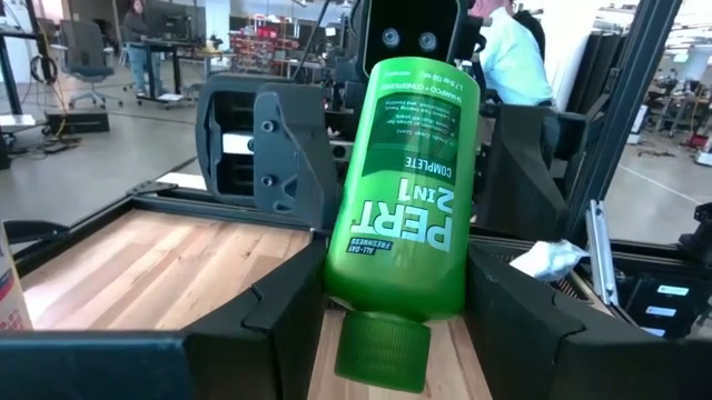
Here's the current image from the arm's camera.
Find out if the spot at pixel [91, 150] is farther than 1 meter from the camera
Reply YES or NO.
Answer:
YES.
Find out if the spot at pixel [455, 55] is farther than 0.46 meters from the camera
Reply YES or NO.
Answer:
NO.
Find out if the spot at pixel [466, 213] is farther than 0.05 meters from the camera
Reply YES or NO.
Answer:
YES.
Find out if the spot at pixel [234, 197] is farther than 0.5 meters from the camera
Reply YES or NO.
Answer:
NO.
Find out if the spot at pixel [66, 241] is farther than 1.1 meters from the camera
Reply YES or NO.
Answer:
NO.
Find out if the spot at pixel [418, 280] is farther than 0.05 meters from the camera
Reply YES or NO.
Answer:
YES.
